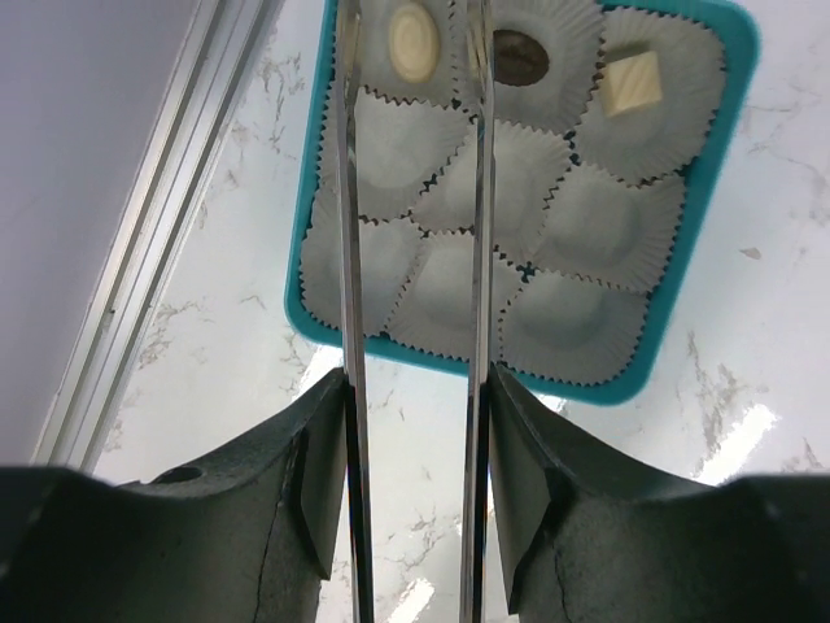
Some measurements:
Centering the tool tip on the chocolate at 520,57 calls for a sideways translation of 4.9 centimeters right.
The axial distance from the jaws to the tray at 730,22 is 14.2 centimeters.
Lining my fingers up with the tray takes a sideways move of 12.8 centimeters right.
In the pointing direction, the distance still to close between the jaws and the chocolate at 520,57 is 16.7 centimeters.
